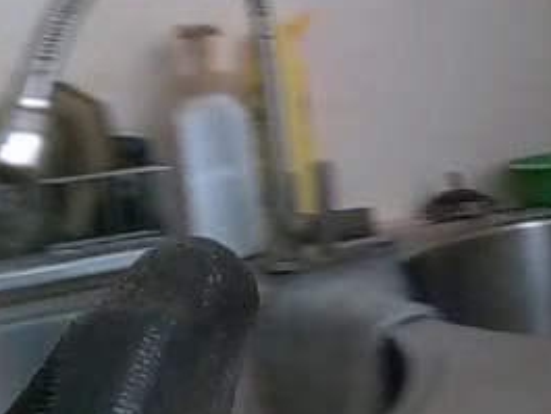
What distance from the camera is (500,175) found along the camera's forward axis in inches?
34.34

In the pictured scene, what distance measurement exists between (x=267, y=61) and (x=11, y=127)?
0.238 metres

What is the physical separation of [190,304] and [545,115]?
2.841 ft

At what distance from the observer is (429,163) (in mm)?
844

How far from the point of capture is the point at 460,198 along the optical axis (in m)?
0.816

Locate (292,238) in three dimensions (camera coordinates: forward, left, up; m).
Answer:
(0.665, -0.014, -0.024)

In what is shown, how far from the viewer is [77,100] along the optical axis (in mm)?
654

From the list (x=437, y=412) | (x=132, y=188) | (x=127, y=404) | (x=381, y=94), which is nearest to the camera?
(x=127, y=404)

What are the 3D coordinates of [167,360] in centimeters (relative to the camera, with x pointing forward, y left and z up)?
(7.6, 0.9, -1.3)

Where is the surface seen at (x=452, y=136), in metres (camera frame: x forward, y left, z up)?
(0.852, -0.181, 0.073)

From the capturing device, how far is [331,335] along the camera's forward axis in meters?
0.550

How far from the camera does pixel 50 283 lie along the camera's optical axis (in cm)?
65.9

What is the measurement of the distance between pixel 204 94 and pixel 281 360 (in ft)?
0.794

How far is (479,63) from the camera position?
85.5 cm

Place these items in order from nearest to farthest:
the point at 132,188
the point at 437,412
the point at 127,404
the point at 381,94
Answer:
the point at 127,404
the point at 437,412
the point at 132,188
the point at 381,94

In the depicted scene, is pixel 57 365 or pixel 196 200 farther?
pixel 196 200

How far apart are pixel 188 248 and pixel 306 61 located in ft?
2.309

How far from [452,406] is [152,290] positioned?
0.313m

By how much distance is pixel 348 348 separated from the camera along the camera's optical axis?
531 millimetres

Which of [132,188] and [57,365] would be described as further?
[132,188]

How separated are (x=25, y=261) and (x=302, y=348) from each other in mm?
222

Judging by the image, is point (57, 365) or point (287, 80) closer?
point (57, 365)

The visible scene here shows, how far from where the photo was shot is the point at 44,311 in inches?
25.03
